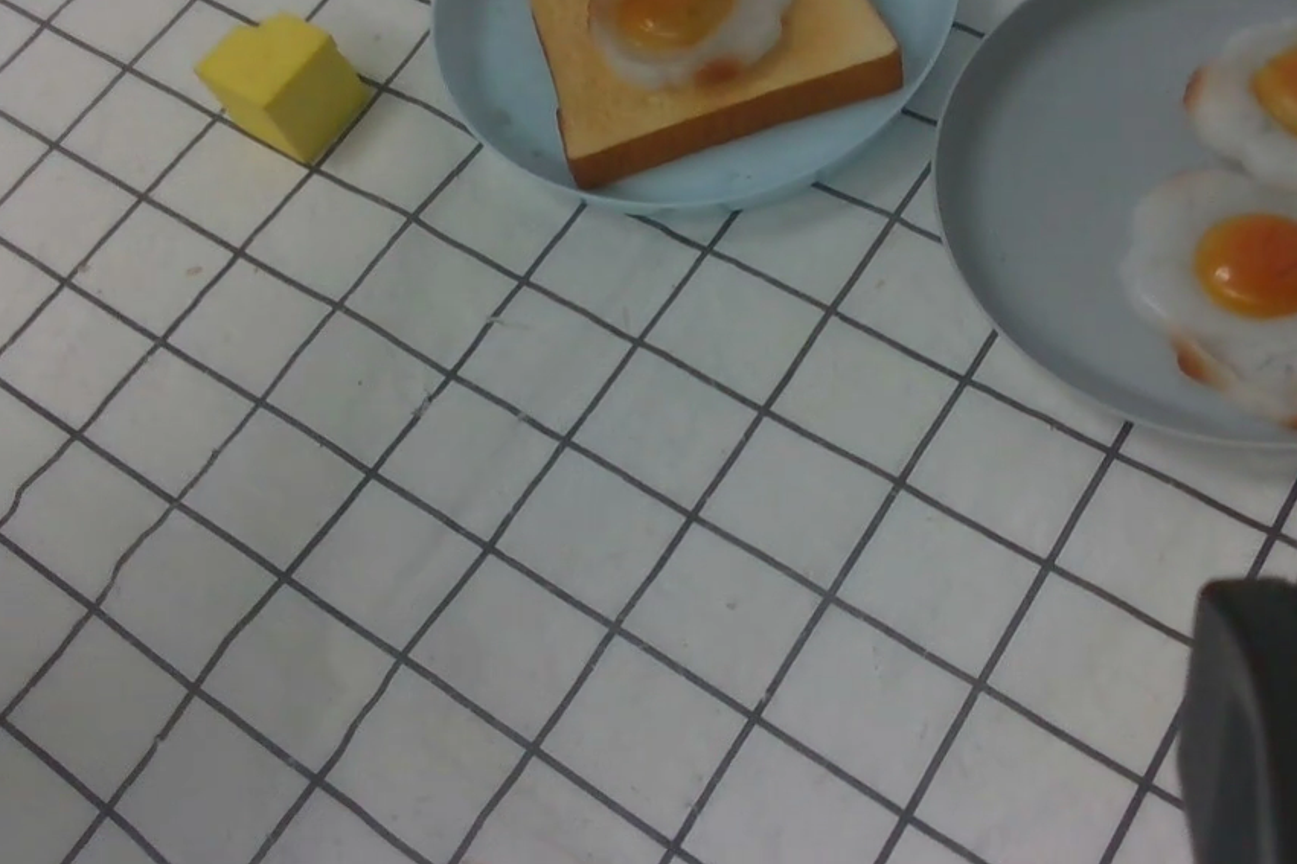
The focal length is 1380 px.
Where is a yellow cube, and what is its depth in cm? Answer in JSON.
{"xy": [275, 70], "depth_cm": 47.5}
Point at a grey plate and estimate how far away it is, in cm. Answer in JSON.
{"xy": [1067, 136], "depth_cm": 45.6}
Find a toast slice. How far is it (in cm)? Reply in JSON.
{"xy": [634, 128], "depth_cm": 46.0}
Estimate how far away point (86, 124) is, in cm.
52.2
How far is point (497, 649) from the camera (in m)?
0.41
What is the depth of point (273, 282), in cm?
47.7
